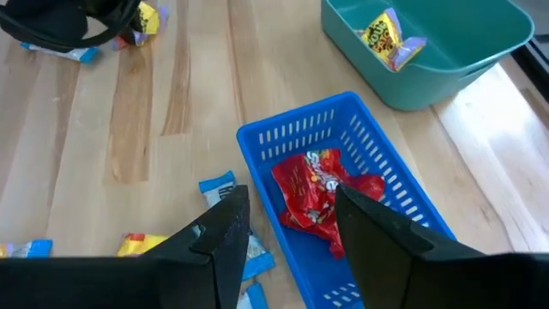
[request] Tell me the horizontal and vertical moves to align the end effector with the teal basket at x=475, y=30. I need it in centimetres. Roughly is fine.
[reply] 22 cm right and 7 cm up, roughly.
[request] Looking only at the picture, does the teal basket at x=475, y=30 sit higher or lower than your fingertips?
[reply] In the picture, the teal basket at x=475, y=30 appears higher than the fingertips.
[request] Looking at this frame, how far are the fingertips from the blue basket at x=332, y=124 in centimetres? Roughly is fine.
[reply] Approximately 17 cm.
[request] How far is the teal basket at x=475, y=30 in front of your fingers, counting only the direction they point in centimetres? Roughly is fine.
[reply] I'd say 24 cm.
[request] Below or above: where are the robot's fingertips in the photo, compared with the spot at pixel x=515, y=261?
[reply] In the photo, the robot's fingertips are above the spot at pixel x=515, y=261.
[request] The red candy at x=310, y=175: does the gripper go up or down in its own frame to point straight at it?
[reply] Move the gripper down.
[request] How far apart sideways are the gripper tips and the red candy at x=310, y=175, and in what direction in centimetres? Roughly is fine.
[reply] 2 cm right or so.
